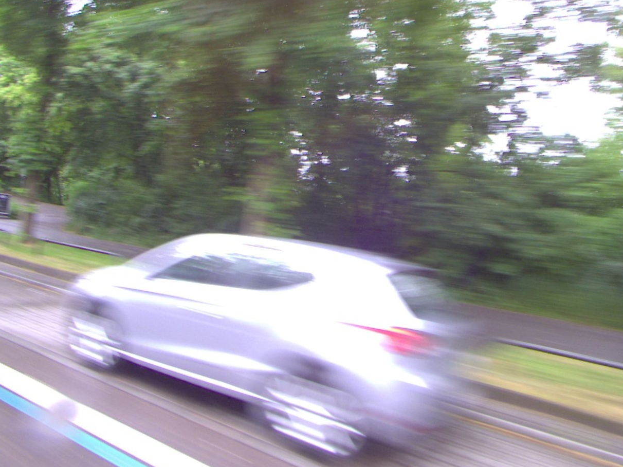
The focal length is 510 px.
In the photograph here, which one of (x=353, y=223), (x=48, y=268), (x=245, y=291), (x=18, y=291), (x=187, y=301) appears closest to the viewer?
(x=245, y=291)

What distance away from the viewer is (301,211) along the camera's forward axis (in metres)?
16.0

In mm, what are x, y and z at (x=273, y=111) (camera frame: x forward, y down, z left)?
(8847, -2013, 624)

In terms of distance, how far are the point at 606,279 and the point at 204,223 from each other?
13354mm

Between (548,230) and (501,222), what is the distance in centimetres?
111

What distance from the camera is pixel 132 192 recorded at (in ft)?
67.0

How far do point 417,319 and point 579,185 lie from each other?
1033 centimetres

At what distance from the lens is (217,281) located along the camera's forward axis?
453cm

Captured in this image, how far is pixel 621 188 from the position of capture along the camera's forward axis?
13.3 metres

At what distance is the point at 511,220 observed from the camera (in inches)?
436

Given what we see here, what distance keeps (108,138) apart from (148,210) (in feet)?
28.2

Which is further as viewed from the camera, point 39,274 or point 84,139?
point 84,139

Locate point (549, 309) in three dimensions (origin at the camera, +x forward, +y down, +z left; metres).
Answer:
(10.50, 1.57, -5.15)

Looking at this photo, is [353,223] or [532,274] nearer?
[532,274]

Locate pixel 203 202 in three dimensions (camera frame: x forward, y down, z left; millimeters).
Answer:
(19127, -1091, 3909)

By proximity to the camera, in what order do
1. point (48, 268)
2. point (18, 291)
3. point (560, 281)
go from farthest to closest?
point (560, 281) > point (48, 268) > point (18, 291)

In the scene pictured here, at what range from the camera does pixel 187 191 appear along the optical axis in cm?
2005

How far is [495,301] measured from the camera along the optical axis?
1093 cm

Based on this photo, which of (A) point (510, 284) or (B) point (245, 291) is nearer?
(B) point (245, 291)

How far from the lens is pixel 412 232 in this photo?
1506cm

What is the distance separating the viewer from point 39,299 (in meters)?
8.35

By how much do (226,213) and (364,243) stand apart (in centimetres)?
509

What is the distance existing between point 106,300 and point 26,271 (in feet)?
22.3
